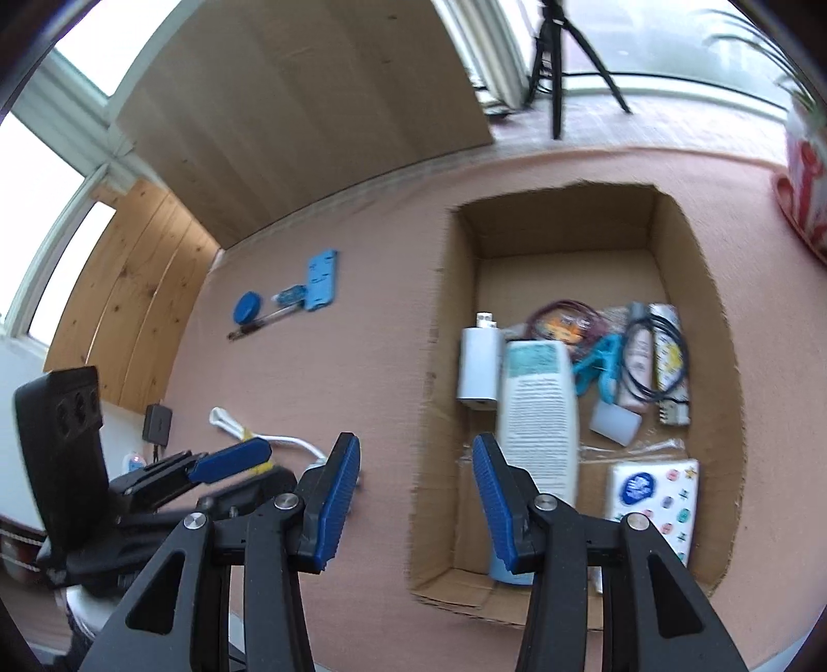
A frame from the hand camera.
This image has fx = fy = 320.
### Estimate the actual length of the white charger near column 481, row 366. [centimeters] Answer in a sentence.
The real-world length of the white charger near column 481, row 366 comes to approximately 6.4 centimeters.

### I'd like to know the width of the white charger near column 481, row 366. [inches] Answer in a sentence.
To grasp the white charger near column 481, row 366, the gripper must open about 1.0 inches.

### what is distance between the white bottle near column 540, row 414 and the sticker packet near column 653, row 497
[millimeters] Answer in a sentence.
The 3D distance between the white bottle near column 540, row 414 and the sticker packet near column 653, row 497 comes to 83 millimeters.

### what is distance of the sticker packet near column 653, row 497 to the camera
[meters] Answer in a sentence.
The distance between the lens and the sticker packet near column 653, row 497 is 0.121 meters.

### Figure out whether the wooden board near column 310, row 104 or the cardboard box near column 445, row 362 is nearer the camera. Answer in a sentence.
Of the cardboard box near column 445, row 362 and the wooden board near column 310, row 104, the shallower in depth is the cardboard box.

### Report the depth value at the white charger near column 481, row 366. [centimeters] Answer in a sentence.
Looking through the camera, the white charger near column 481, row 366 is about 19.2 centimeters away.

